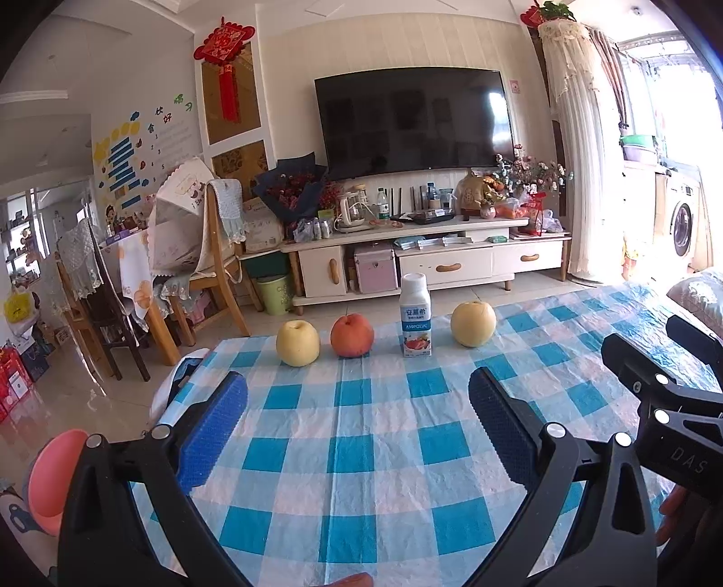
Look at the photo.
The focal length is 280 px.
Measured in real life, the narrower of the pink bin at (x=375, y=262) and the red apple at (x=352, y=333) is the red apple.
The vertical direction in the picture that takes the blue checked cloth at (x=367, y=463) to the red apple at (x=352, y=333) is up.
toward the blue checked cloth at (x=367, y=463), the camera-relative depth direction for the pink bin at (x=375, y=262): closer
the blue checked cloth at (x=367, y=463) is the destination; in depth from the camera, the red apple at (x=352, y=333) goes closer
Looking at the image, the blue checked cloth at (x=367, y=463) is positioned relative to the pink bin at (x=375, y=262) in this vertical direction: down.
